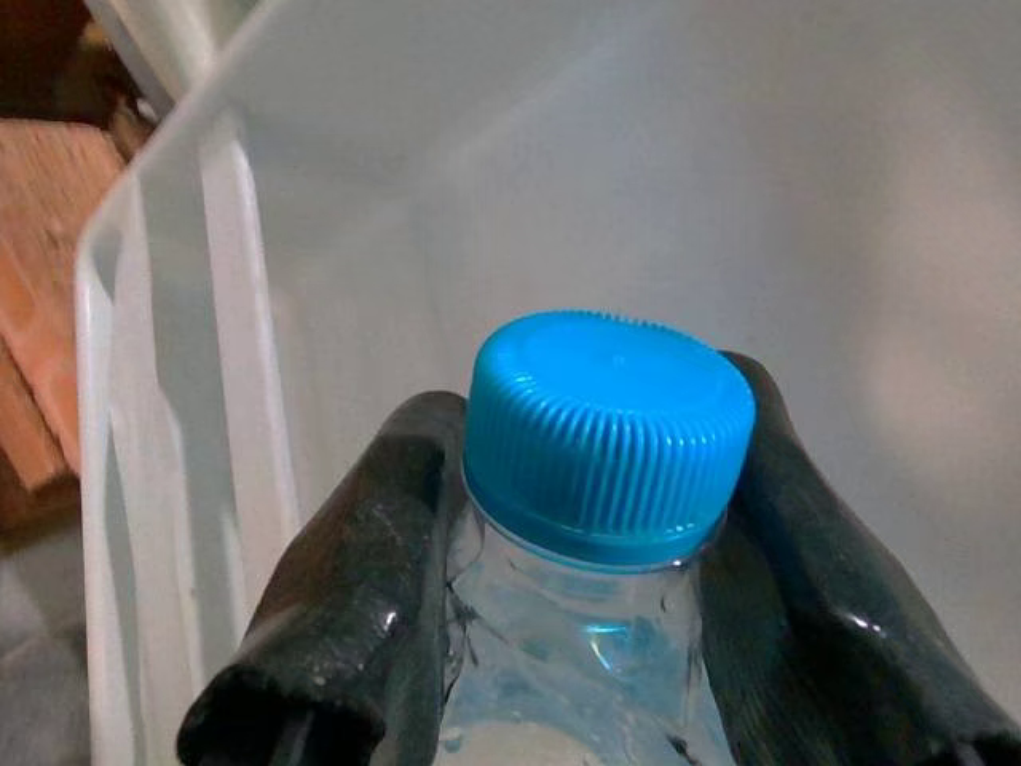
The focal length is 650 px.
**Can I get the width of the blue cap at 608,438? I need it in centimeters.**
2.8

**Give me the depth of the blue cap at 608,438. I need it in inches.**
2.3

